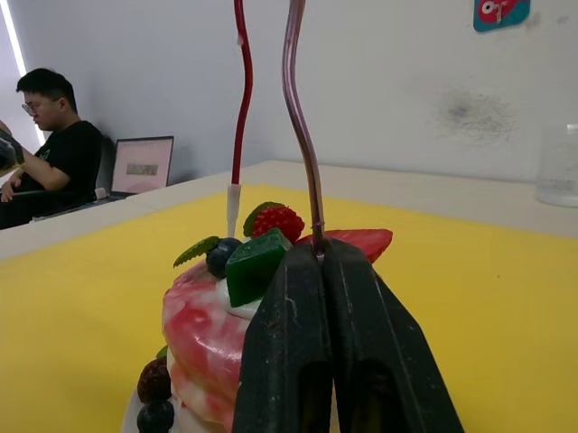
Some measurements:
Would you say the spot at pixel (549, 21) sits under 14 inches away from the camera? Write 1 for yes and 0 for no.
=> 0
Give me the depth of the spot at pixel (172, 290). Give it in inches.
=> 5.4 inches.
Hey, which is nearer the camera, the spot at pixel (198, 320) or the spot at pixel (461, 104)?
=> The spot at pixel (198, 320).
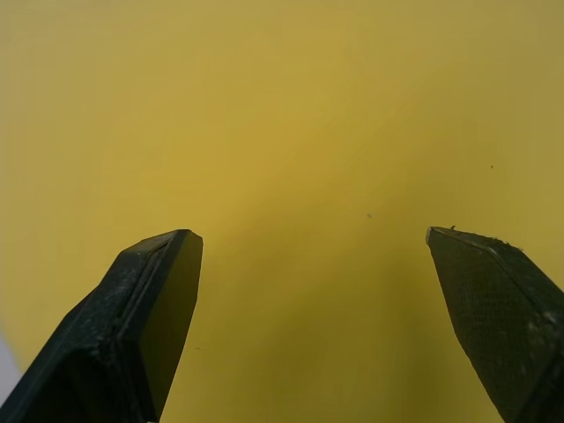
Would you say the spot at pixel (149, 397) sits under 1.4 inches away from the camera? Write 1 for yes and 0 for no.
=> 0
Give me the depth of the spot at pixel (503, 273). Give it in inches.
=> 2.6 inches.
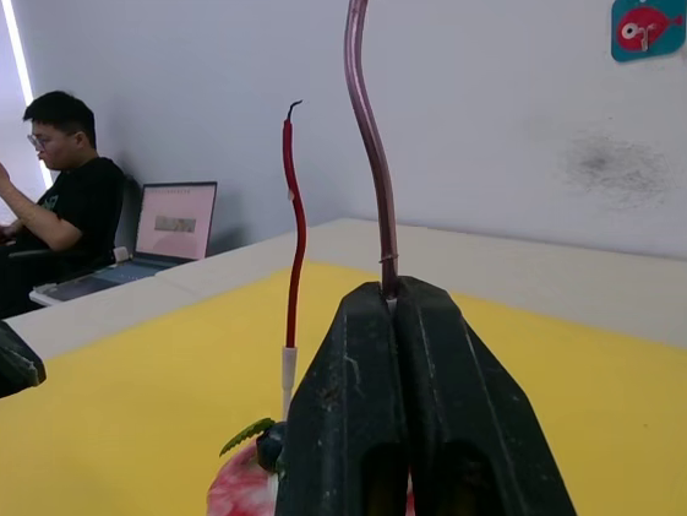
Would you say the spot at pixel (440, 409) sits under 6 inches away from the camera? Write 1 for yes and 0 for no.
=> 1
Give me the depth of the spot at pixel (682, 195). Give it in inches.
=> 23.8 inches.
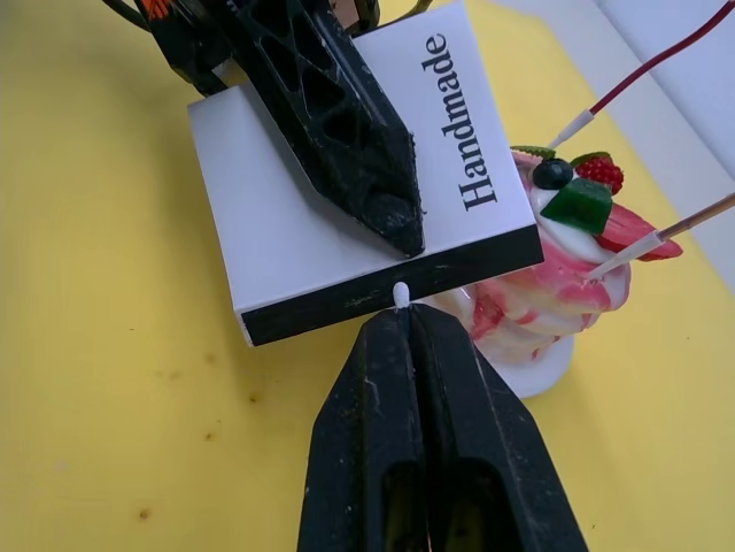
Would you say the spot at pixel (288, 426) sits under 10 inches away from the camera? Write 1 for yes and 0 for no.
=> 1
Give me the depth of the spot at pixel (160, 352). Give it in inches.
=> 6.2 inches.
